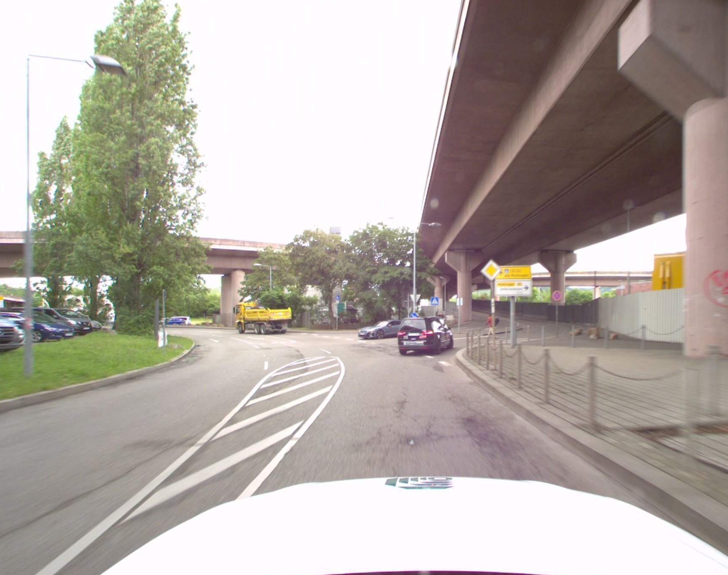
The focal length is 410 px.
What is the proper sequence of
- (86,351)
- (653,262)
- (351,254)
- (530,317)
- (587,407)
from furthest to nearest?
1. (530,317)
2. (351,254)
3. (653,262)
4. (86,351)
5. (587,407)

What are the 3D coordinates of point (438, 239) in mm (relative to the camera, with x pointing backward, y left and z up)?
(-63771, -11896, 7273)

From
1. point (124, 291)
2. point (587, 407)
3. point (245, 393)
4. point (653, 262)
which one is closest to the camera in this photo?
point (587, 407)

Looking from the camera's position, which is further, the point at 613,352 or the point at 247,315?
the point at 247,315

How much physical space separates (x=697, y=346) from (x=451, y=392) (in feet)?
24.1

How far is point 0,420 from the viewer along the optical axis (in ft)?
26.2

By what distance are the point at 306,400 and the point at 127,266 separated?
1149 inches

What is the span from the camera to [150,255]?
114ft

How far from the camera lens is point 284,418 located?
6.98m

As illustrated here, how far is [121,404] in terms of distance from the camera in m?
9.07

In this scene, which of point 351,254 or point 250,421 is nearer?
point 250,421

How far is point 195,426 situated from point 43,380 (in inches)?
262

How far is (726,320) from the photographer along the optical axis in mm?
9574

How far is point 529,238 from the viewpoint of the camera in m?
61.8

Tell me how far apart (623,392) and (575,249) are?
5648 cm

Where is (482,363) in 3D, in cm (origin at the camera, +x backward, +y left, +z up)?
(-1235, -371, -234)

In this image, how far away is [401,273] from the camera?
164 feet

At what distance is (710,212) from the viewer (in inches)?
399

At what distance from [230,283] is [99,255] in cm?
4033

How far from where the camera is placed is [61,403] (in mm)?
9514

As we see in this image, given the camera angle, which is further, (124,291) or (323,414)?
(124,291)

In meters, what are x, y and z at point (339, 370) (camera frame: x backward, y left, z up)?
(-13.42, 0.74, -2.70)

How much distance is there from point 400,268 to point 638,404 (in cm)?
3923
